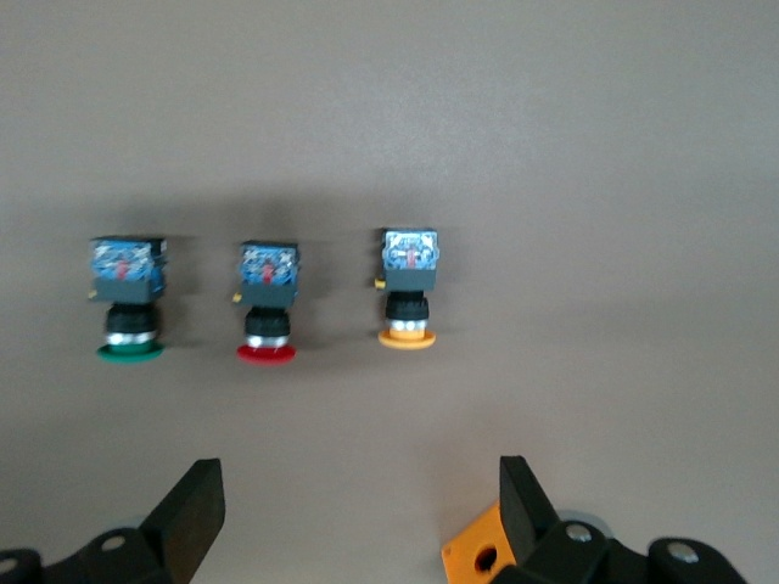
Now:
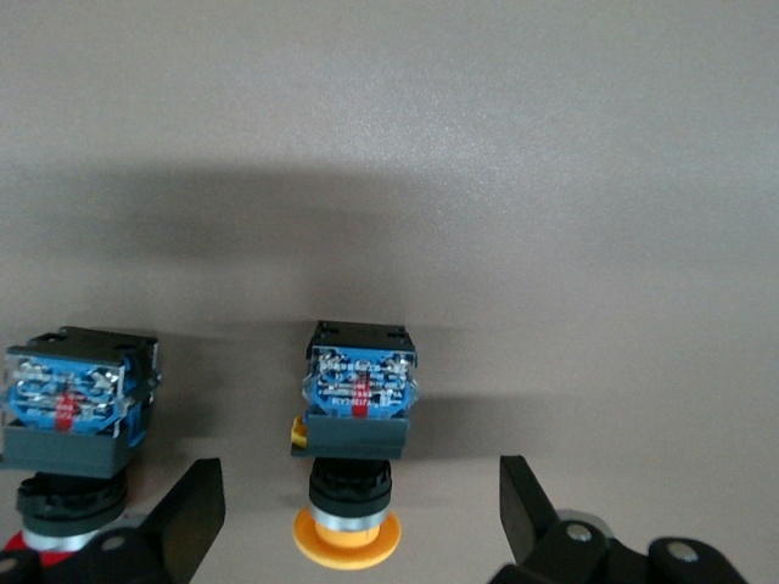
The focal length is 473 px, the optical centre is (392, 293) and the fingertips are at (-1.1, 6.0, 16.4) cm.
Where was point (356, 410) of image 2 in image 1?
[409, 264]
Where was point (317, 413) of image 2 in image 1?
[389, 266]
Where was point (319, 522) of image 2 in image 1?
[392, 327]
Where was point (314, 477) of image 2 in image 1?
[388, 304]
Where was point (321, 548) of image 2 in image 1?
[393, 339]
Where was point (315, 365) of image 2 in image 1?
[386, 244]
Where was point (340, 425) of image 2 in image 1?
[401, 273]
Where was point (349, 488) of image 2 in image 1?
[407, 306]
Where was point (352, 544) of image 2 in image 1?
[410, 337]
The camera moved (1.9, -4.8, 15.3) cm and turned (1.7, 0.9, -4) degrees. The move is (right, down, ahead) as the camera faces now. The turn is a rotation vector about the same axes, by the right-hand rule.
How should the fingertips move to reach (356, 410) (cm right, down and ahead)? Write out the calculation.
Same point in image 1: (409, 264)
Lens distortion: small
With the camera's turn undone = (409, 264) rotated by (-1.7, -0.9, 4) degrees = (403, 279)
Shift in y = 279 - 410 = -131 px
Pixels from centre = 279 - 293 = -14 px
Depth = (focal length × move down - pixels from centre × move ahead) / shift = (473 × (-4.8) - (-14) × 15.3) / (-131) = (-2270.4 - (-214.2)) / (-131) = -2056.2 / (-131) = 15.7 cm
Right of the camera = (x - centre x) × depth / focal length = (356 - 392) × 15.7 / 473 = -1.2 cm
Down from the camera = (y - centre y) × depth / focal length = (410 - 293) × 15.7 / 473 = 3.9 cm
From the fingertips = (right, down, depth) - fingertips = (-1.2, 3.9, 15.7) - (-1.1, 6.0, 16.4) = (-0.1, -2.1, -0.7) cm
Would the fingertips close on that exact spot? no
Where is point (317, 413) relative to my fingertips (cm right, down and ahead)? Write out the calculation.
Same point in image 1: (389, 266)
Lens distortion: small
With the camera's turn undone = (389, 266) rotated by (-1.7, -0.9, 4) degrees = (383, 280)
Shift in y = 280 - 413 = -133 px
Pixels from centre = 280 - 293 = -13 px
Depth = (focal length × move down - pixels from centre × move ahead) / shift = (473 × (-4.8) - (-13) × 15.3) / (-133) = (-2270.4 - (-198.9)) / (-133) = -2071.5 / (-133) = 15.6 cm
Right of the camera = (x - centre x) × depth / focal length = (317 - 392) × 15.6 / 473 = -2.5 cm
Down from the camera = (y - centre y) × depth / focal length = (413 - 293) × 15.6 / 473 = 4.0 cm
From the fingertips = (right, down, depth) - fingertips = (-2.5, 4.0, 15.6) - (-1.1, 6.0, 16.4) = (-1.4, -2.0, -0.8) cm
Would the fingertips close on that exact spot? no
